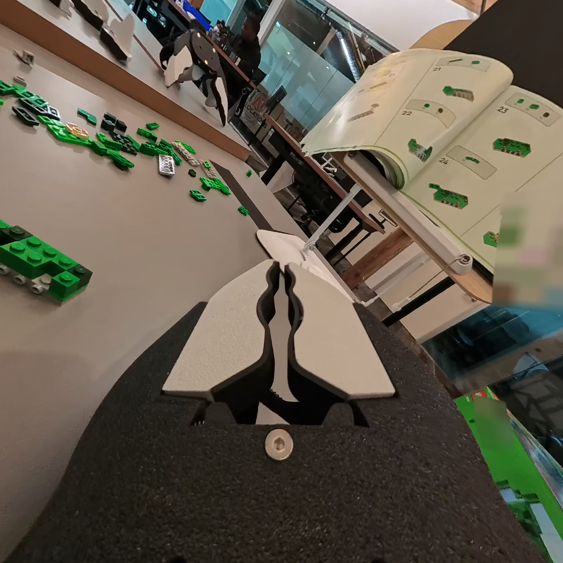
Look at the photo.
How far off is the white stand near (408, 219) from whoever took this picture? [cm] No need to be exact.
29
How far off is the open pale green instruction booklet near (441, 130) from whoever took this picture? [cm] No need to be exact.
26
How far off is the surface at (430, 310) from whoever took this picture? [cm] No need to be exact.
327
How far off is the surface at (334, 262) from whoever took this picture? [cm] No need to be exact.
332
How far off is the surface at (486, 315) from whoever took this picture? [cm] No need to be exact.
313
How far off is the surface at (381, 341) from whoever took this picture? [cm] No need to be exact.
8
